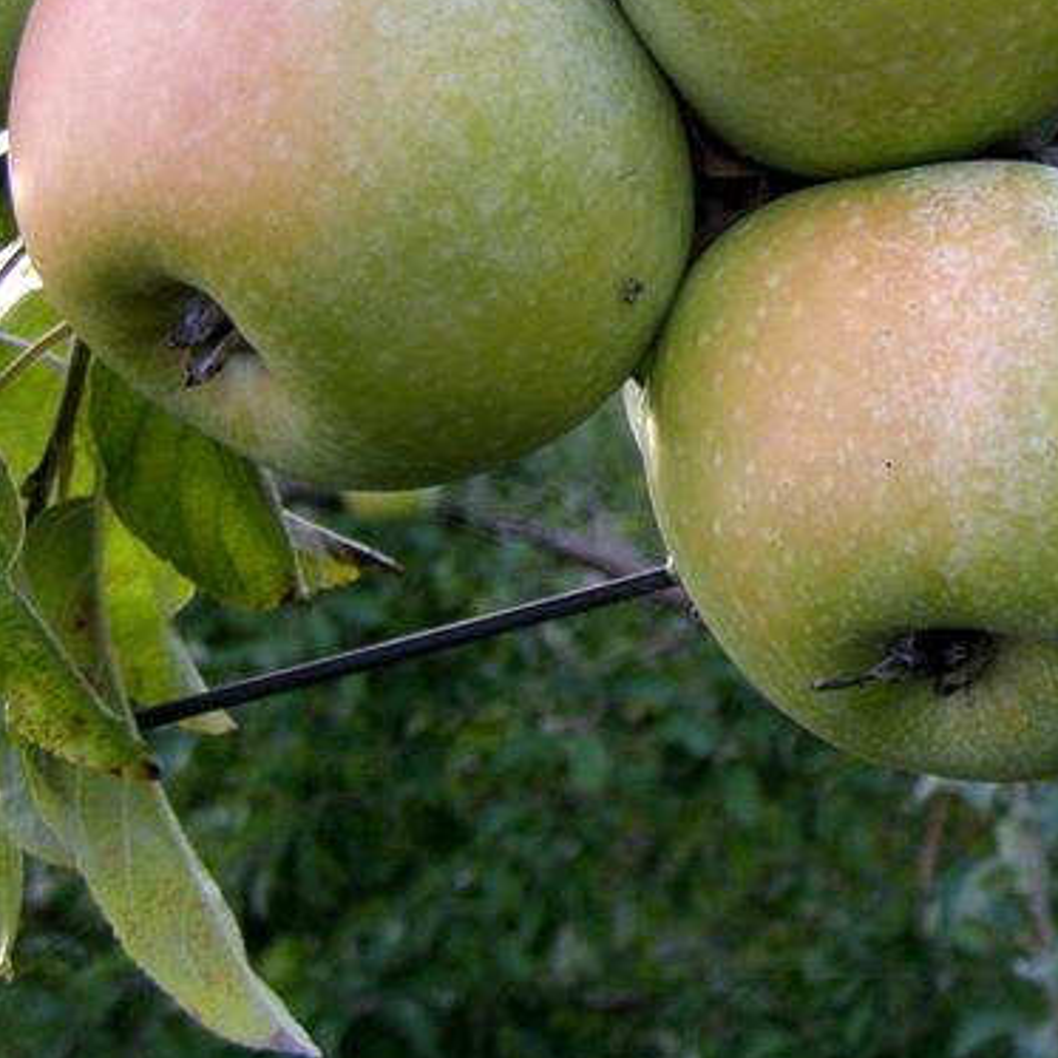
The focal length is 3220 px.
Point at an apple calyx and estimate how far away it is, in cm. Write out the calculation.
Position in the image: (926, 662)
Edges: (812, 685), (994, 648)
Size in the image = sqrt((994 - 812)**2 + (685 - 648)**2) = 186 px
True size ~ 2.2 cm
Distance from the camera = focal length * true size / size in the image = 3220 * 2.2 / 186 = 38.1 cm
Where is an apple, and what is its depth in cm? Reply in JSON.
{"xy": [341, 160], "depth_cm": 35.3}
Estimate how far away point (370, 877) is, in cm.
112.0
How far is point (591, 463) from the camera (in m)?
1.235
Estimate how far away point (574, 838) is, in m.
1.096
